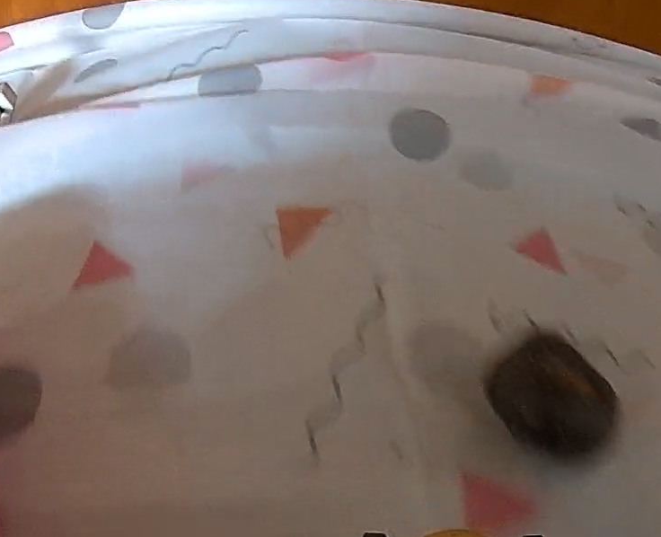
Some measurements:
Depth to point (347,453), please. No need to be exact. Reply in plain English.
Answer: In this image, the depth of point (347,453) is roughly 16 centimetres.
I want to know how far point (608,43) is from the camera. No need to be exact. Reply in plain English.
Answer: Point (608,43) appears at a camera distance of 36 centimetres.
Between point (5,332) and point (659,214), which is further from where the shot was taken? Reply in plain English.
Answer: Comparing point (659,214) with point (5,332), the object at greater depth is point (659,214).
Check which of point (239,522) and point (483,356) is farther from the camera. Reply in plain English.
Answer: Given point (239,522) and point (483,356), the farther one from the lens is point (483,356).
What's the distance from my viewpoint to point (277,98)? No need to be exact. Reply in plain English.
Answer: Point (277,98) lies at roughly 26 centimetres from the camera.
